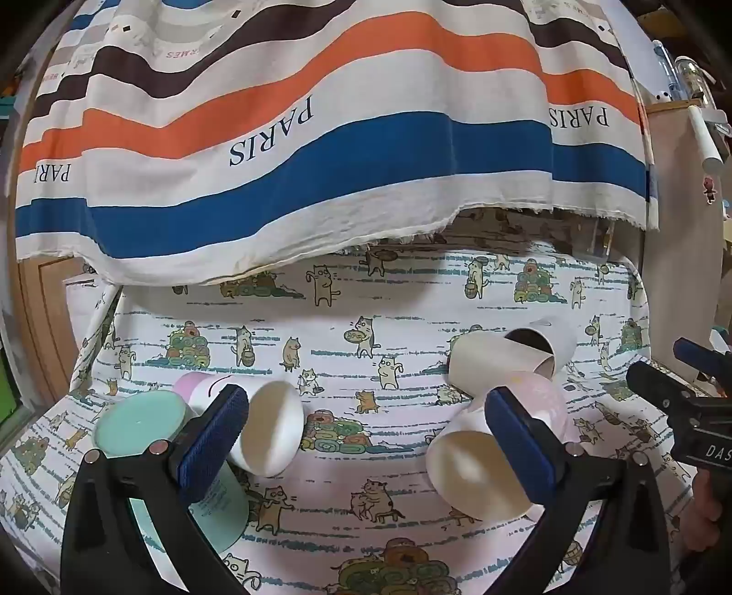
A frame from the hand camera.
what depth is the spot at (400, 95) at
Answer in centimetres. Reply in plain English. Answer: The estimated depth of the spot at (400, 95) from the camera is 20.0 cm.
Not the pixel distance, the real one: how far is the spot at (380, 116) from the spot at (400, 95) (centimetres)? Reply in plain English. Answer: Measured point to point, the spot at (380, 116) and the spot at (400, 95) are 3.1 cm apart.
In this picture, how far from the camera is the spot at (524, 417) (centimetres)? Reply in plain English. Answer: The range from the camera to the spot at (524, 417) is 8.2 cm.
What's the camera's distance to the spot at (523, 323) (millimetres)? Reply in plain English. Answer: Looking through the camera, the spot at (523, 323) is about 363 mm away.
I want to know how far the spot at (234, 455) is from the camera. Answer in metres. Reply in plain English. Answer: The range from the camera to the spot at (234, 455) is 0.156 m.
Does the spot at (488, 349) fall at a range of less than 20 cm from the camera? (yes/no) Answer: no
